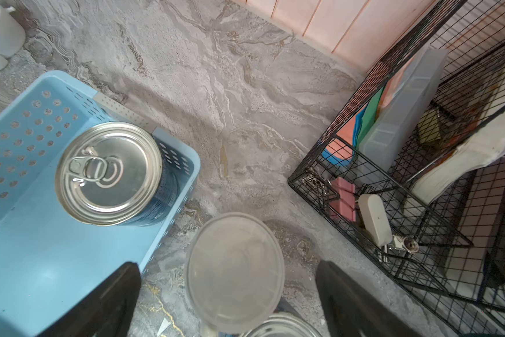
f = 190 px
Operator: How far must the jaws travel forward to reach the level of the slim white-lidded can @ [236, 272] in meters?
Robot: 0.021
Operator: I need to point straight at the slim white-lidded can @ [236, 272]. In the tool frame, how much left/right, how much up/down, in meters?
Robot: 0.002 right, then 0.029 down
